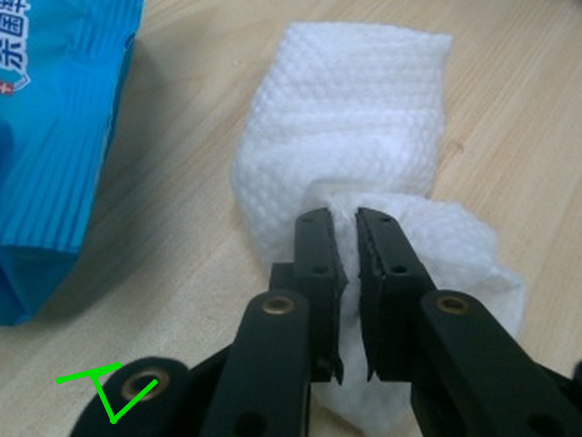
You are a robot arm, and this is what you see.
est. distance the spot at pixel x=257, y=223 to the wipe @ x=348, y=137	3.1 centimeters.
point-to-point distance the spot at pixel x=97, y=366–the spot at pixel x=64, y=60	7.3 centimeters.
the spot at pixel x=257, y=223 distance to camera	9.7 centimeters.
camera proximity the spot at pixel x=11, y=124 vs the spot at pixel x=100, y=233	The spot at pixel x=11, y=124.
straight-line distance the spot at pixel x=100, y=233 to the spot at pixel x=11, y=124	3.9 centimeters.
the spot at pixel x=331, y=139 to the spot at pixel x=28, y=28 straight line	7.3 centimeters.
